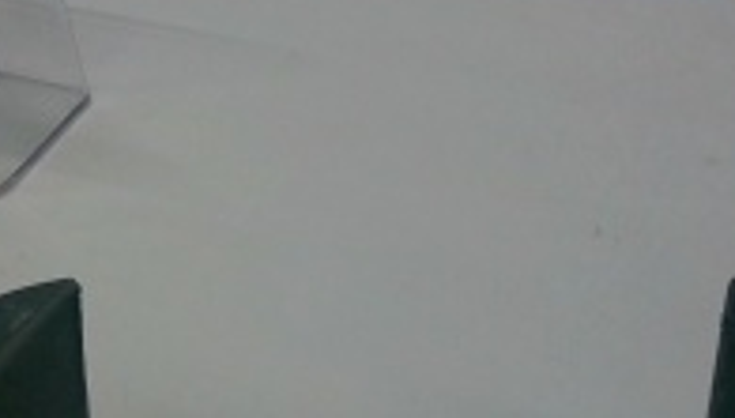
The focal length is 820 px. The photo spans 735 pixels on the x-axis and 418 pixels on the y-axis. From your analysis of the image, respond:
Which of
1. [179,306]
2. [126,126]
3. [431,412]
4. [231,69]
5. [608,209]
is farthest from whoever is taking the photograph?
[231,69]

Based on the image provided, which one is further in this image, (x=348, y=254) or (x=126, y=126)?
(x=126, y=126)

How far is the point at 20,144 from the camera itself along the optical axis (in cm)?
26.2

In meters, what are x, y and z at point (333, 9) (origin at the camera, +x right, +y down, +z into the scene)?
(-0.014, -0.077, 0.326)

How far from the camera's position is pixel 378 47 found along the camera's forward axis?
0.307 meters

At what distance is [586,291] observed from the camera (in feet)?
0.726

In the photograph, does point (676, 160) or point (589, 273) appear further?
point (676, 160)

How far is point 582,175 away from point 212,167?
4.48 inches

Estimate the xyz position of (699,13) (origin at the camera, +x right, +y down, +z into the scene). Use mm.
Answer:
(125, -74, 324)

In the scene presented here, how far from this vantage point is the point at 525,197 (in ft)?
0.813

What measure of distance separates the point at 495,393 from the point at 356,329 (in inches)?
1.53

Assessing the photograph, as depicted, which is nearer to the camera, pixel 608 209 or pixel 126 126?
pixel 608 209

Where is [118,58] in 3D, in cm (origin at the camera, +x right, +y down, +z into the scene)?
(-9.2, -5.5, 30.1)

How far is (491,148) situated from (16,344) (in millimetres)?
204

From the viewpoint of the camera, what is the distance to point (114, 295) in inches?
8.58

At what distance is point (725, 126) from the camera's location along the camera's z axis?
0.897 feet

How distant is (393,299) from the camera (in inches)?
8.61

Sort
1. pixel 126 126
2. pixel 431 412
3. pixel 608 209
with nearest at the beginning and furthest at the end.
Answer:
pixel 431 412 → pixel 608 209 → pixel 126 126

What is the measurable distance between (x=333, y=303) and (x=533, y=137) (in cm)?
9.4

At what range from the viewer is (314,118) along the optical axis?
0.900 ft

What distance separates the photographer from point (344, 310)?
215 millimetres

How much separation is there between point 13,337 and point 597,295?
6.80 inches

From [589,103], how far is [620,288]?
82 millimetres
